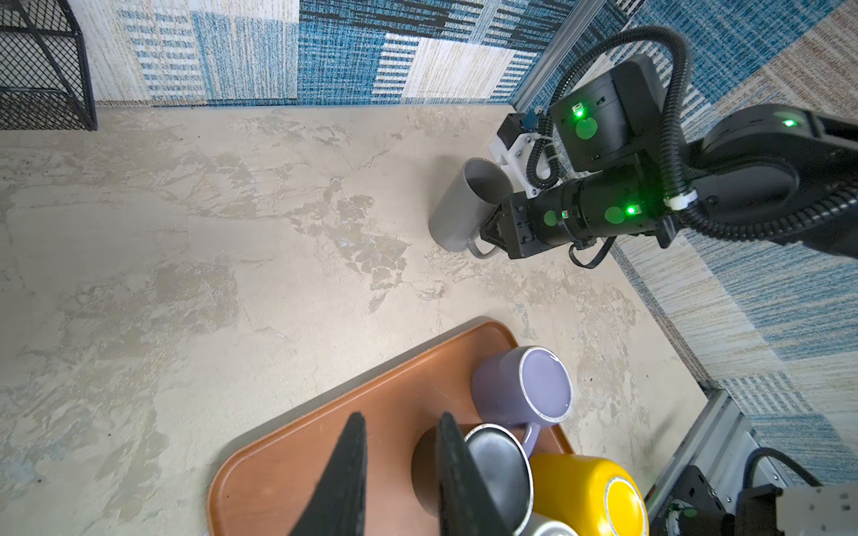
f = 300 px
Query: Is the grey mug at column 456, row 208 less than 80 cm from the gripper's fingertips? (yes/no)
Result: Yes.
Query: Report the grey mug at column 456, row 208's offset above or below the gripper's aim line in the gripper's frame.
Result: 3.9 cm down.
